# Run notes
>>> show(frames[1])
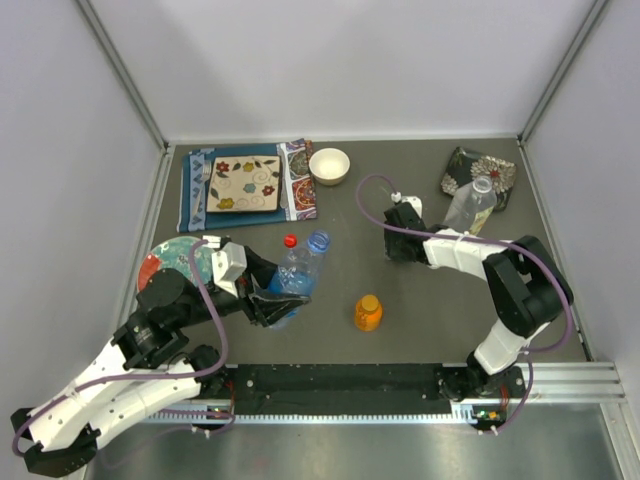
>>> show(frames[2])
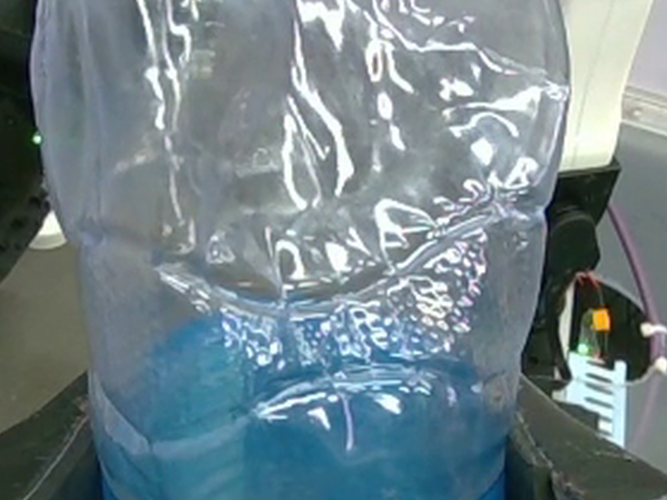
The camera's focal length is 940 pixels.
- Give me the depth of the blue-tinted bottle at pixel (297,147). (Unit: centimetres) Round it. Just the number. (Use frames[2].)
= 9
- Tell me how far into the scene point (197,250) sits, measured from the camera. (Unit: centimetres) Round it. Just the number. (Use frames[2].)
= 9
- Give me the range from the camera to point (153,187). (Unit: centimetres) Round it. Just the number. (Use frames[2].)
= 9
